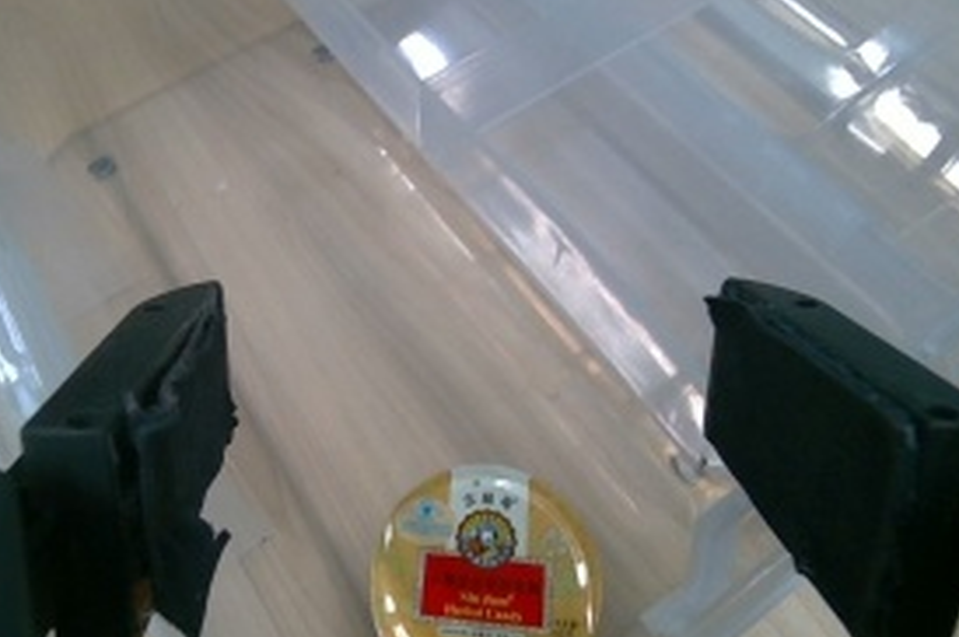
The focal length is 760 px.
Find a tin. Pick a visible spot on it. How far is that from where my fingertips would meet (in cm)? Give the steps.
Where the fingertips would meet: pixel (465, 317), depth ≈ 11.2 cm
Tin: pixel (488, 575), depth ≈ 22.7 cm
Forward = object depth − fingertip depth = 22.7 − 11.2 = 11.5 cm
Right of the fingertips ≈ 1.6 cm
Down from the fingertips ≈ 8.4 cm
Total distance = √(forward² + right² + down²) = √(11.5² + 1.6² + 8.4²) = 14.3 cm
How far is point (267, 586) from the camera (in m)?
0.255
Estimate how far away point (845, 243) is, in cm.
30.8
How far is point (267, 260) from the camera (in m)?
0.317
